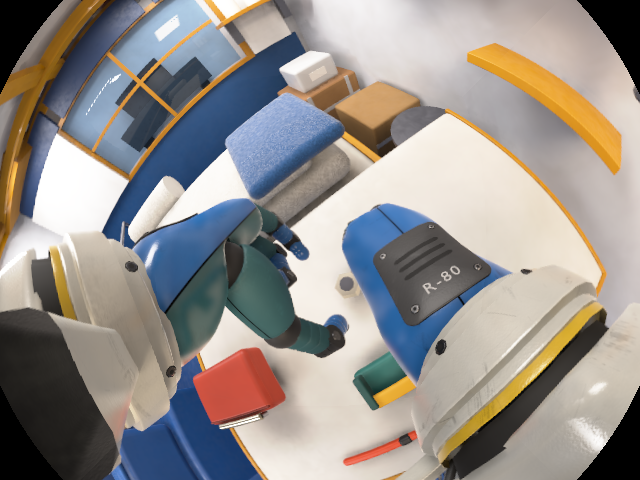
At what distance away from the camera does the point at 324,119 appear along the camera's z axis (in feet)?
2.710

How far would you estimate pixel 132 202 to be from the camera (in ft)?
5.950

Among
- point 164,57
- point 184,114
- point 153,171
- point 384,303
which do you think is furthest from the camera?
point 153,171

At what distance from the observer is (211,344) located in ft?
1.685

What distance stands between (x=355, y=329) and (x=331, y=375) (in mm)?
115

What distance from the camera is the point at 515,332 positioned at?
23 millimetres

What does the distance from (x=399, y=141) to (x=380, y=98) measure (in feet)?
2.425

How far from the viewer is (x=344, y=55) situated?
1.404m

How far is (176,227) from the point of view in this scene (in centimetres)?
6.6

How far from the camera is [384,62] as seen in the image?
3.698ft

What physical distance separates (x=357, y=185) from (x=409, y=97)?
4.045 ft

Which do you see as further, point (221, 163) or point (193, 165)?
point (193, 165)

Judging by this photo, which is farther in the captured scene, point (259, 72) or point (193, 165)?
point (193, 165)

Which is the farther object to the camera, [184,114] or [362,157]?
[184,114]

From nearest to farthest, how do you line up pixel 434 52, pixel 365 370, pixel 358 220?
pixel 358 220
pixel 365 370
pixel 434 52

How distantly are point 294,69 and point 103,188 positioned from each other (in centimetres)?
231.6

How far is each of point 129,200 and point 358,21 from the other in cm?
288.8

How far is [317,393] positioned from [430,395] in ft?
1.500

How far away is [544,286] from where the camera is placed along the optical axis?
0.024 meters

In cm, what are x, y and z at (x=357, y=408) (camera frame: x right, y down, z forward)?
(7.8, 34.9, 33.7)

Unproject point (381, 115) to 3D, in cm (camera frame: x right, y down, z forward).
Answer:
(41.0, -82.9, 120.3)

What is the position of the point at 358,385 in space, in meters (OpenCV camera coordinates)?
(0.064, 0.242, 0.291)

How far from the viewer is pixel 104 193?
143.9cm
